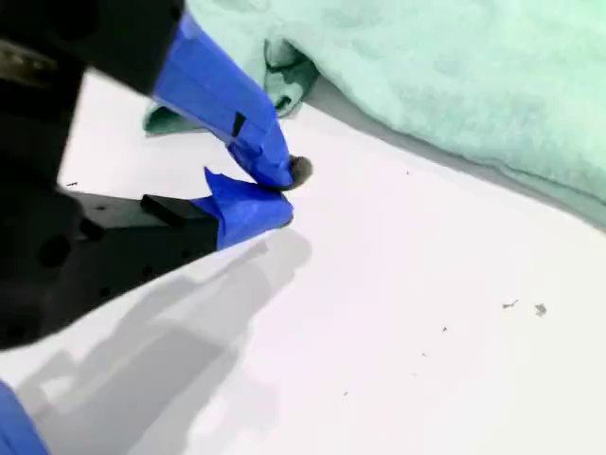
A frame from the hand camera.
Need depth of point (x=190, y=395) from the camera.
Approx. 5.1 in.
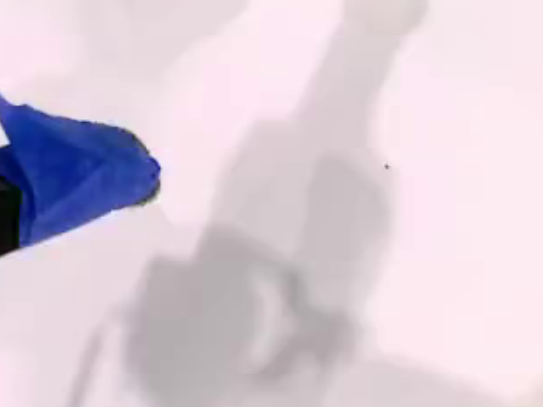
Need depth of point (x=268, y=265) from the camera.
Approx. 6.6 in.
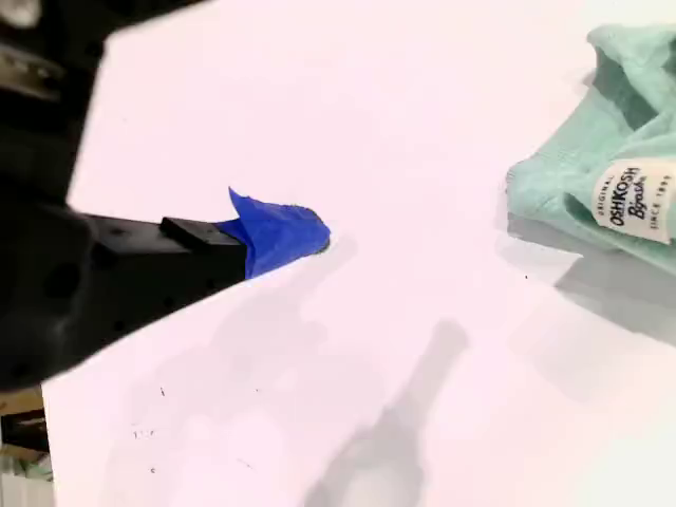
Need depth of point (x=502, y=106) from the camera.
Approx. 7.1 in.
